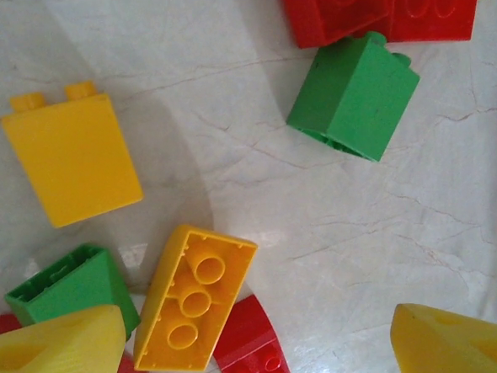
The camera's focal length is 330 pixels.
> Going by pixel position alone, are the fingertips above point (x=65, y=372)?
yes
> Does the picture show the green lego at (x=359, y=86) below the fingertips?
no
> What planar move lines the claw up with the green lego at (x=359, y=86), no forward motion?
right 38 millimeters and up 56 millimeters
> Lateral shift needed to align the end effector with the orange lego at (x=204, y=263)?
left 22 millimeters
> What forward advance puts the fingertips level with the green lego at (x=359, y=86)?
about 60 millimeters
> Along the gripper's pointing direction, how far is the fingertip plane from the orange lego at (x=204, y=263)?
about 43 millimeters
